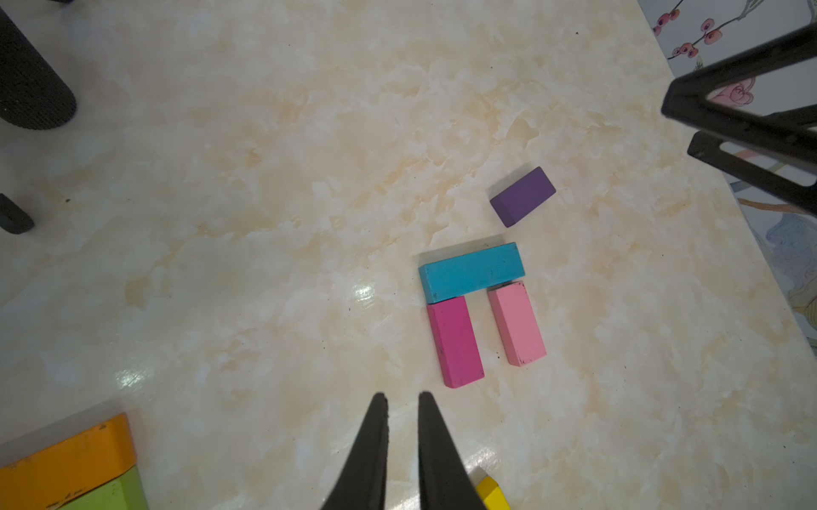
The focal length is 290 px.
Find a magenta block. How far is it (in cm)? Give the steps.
Position in the image: (455, 341)
Endpoints: (436, 347), (474, 338)
Size in the image = sqrt((474 - 436)^2 + (347 - 338)^2) = 39 px
Physical size: about 3.1 cm
Distance = focal length * physical size / size in the image = 290 * 3.1 / 39 = 23.1 cm
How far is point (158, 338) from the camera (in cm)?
18.3
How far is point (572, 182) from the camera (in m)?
0.305
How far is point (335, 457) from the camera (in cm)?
19.5
